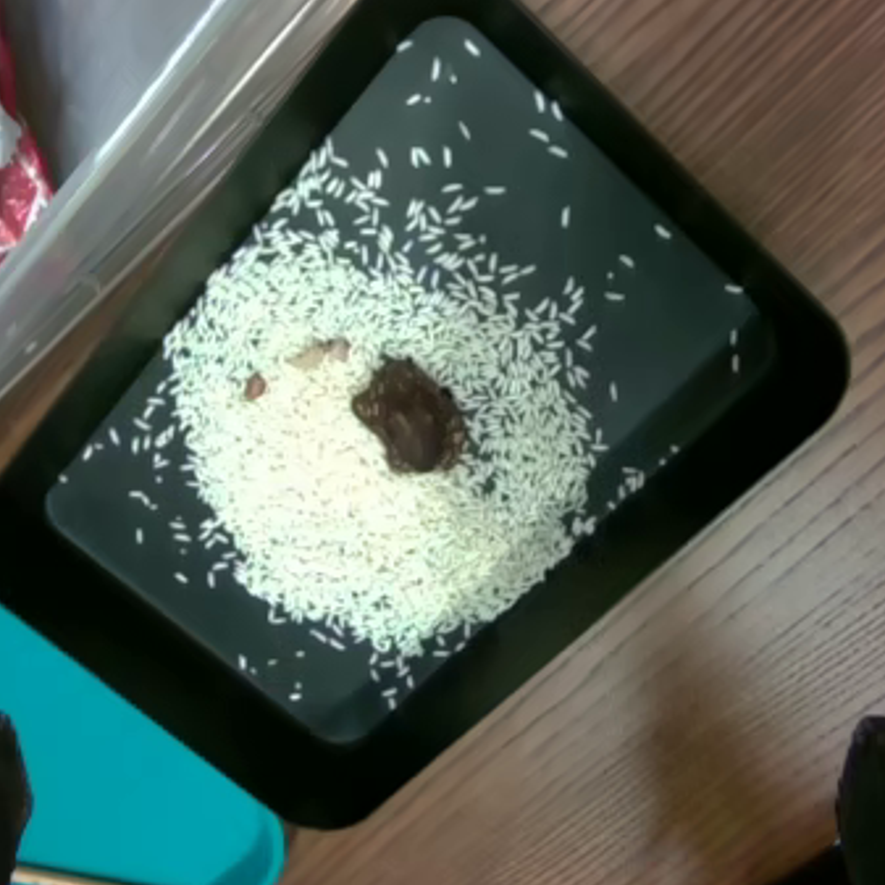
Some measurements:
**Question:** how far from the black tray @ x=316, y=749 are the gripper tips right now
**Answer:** 0.29 m

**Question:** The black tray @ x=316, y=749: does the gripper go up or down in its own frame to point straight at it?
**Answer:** down

